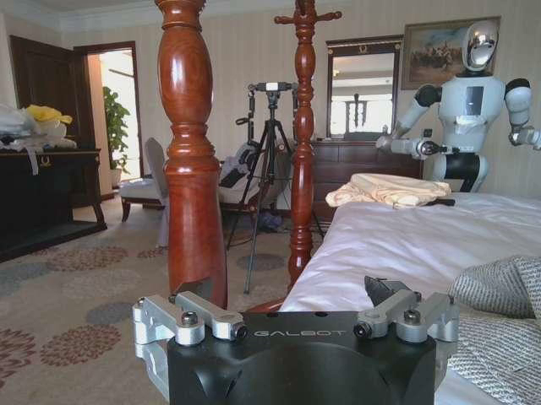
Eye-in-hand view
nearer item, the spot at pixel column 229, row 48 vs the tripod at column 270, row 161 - The tripod at column 270, row 161
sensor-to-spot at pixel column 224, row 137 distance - 394 cm
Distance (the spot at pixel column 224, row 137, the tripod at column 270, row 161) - 187 cm
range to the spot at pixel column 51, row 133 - 282 cm
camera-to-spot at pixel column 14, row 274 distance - 218 cm
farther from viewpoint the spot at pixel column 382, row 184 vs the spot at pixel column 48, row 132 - The spot at pixel column 48, row 132
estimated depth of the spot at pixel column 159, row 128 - 415 cm
